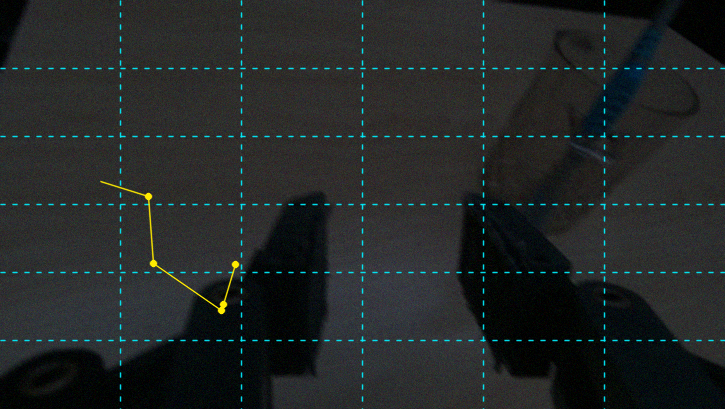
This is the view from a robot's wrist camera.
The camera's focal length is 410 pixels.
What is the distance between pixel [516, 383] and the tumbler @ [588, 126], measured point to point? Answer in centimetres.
About 12.7 cm.
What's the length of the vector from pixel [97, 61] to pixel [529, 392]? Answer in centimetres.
roughly 32.7 cm
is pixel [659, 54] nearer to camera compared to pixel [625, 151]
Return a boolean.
false
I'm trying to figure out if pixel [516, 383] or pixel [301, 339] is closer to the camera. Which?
Pixel [301, 339] is in front.
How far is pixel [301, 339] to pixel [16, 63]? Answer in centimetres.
Around 29.4 cm.
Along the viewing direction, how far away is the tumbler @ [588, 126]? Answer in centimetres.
Its depth is about 19.8 cm.
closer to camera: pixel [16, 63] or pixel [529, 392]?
That would be pixel [529, 392].
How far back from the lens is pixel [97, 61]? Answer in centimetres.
Roughly 27.4 cm.
